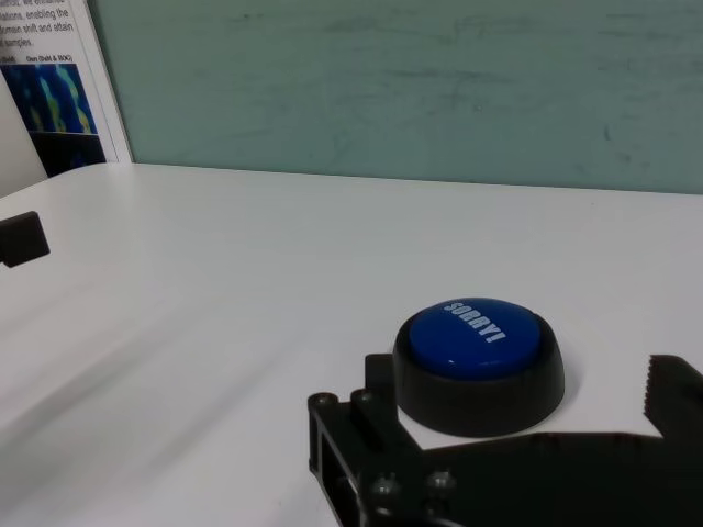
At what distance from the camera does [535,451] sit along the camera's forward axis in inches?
4.63

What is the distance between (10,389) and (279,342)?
0.158m

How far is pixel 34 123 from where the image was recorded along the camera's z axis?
0.870 metres

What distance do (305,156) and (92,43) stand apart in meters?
0.283

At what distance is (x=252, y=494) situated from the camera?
29.5 cm

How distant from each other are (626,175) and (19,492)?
1.639 feet

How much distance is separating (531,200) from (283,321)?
0.264 meters

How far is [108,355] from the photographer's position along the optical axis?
418 millimetres

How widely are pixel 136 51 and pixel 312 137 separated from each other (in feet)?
0.766

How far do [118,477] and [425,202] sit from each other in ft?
1.235

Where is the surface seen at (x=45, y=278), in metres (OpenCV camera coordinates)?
(-0.254, 0.005, 0.539)

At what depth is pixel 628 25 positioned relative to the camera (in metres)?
0.519

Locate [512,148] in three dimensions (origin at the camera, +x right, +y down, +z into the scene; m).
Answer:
(0.137, -0.112, 0.604)

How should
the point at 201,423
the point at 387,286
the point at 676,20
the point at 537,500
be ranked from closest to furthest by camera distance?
the point at 537,500 → the point at 201,423 → the point at 387,286 → the point at 676,20

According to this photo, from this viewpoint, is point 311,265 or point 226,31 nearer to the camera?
point 311,265

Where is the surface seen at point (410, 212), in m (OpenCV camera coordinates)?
(0.043, -0.054, 0.590)

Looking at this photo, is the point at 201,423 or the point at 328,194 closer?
the point at 201,423

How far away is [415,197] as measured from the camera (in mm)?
622

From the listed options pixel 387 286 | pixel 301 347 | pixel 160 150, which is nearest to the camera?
pixel 301 347

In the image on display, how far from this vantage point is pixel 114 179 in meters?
0.780

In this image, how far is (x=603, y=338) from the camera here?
1.257 ft

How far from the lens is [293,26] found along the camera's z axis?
0.647 m

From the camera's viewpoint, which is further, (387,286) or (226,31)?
(226,31)
